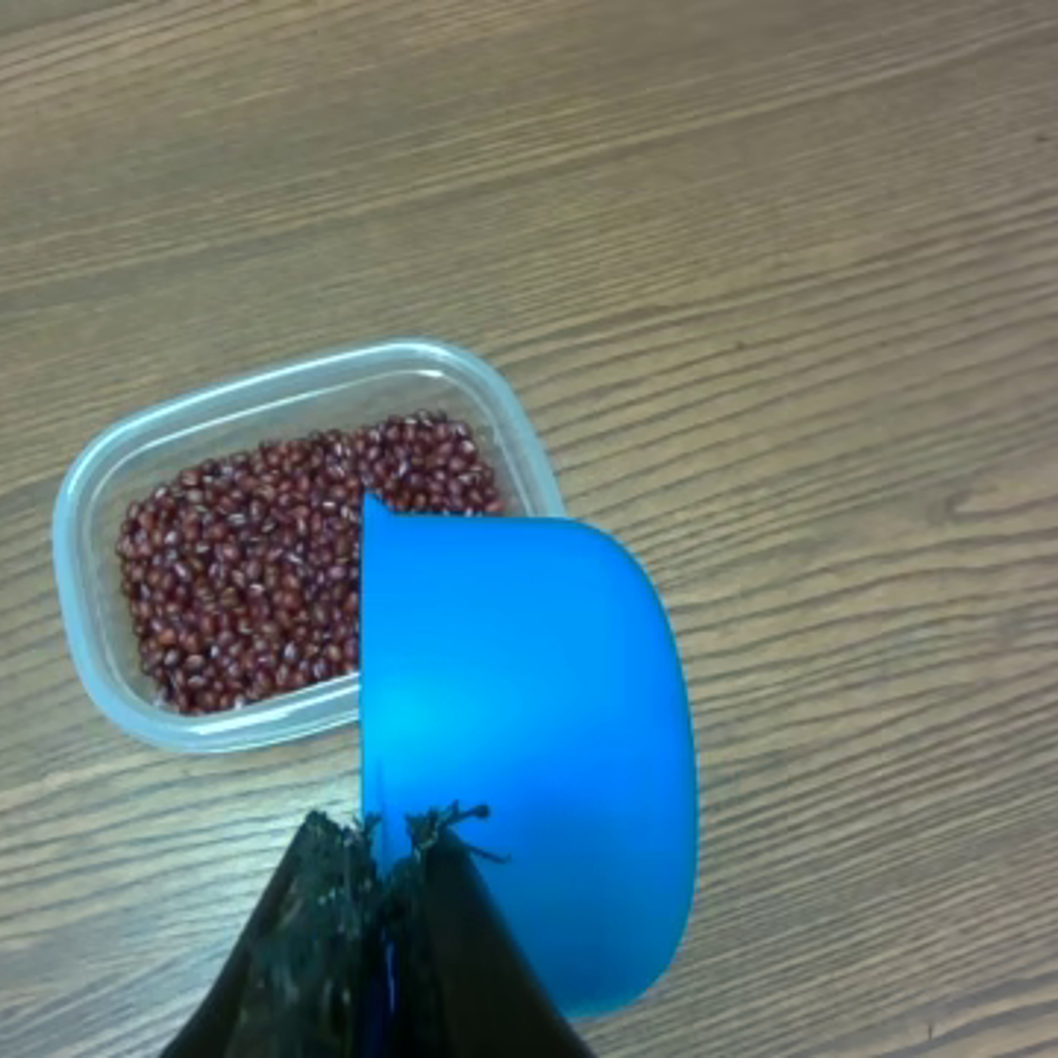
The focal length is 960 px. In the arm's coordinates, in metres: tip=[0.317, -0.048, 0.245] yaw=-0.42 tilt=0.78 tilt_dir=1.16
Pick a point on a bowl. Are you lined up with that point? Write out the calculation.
Bowl: at (348, 386)
Where the gripper would land, going straight down: (416, 877)
Error right in the picture ~ -0.023 m
Error up in the picture ~ 0.159 m
Picture right, in the arm's axes = (cos(yaw), sin(yaw)) = (cos(-0.42), sin(-0.42)) = (0.913, -0.408)
Picture up, in the arm's axes = (-sin(yaw), cos(yaw)) = (0.408, 0.913)
Move = error right * picture right + error up * picture up = -0.023 * (0.913, -0.408) + 0.159 * (0.408, 0.913) = (0.044, 0.155) m
Goal = tip + move = (0.317, -0.048) + (0.044, 0.155) = (0.361, 0.107) m
Distance to move = sqrt(0.044**2 + 0.155**2) = 0.161 m
Lined up (within 0.02 m)? 0.161 >= 0.02, so no
